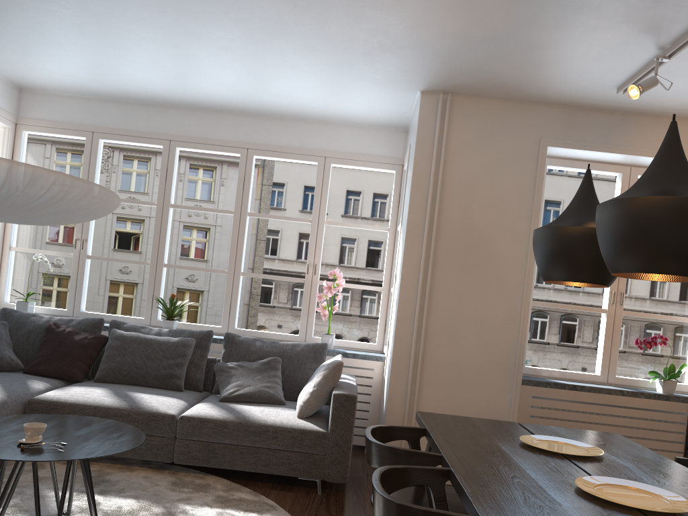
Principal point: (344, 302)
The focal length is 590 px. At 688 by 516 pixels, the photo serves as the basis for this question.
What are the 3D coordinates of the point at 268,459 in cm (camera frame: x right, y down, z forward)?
(-47, 98, 371)

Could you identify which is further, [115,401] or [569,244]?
[115,401]

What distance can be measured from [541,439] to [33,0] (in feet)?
12.3

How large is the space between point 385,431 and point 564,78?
8.44 ft

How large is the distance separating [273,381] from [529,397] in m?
1.85

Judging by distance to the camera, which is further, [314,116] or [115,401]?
[314,116]

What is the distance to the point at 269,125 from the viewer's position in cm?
525

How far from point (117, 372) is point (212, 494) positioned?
4.55 feet

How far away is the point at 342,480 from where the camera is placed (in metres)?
3.71

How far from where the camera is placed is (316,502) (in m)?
3.59

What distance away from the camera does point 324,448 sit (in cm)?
371

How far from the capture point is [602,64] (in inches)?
139

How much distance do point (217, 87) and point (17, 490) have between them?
317 centimetres

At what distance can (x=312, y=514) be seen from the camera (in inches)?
133

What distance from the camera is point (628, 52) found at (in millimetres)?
3332

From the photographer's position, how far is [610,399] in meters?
4.25

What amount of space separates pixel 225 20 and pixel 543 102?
2.25 m

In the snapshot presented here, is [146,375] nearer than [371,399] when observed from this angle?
Yes

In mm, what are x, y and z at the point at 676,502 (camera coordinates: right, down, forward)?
(1086, 651, 1939)

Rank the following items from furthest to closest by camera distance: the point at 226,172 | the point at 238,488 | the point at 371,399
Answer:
the point at 226,172 → the point at 371,399 → the point at 238,488

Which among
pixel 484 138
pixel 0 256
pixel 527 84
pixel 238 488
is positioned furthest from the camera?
pixel 0 256

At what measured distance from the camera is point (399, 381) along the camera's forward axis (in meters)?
4.28

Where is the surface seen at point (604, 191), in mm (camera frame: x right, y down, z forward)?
(21458, -9193, 48970)
